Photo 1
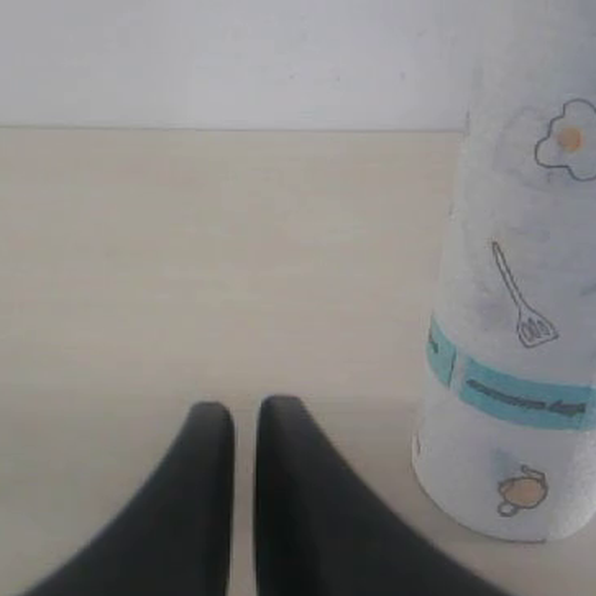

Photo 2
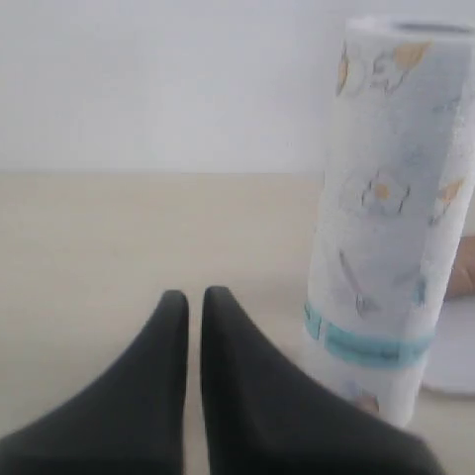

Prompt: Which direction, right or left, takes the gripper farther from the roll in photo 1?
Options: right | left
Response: left

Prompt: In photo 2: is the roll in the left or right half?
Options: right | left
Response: right

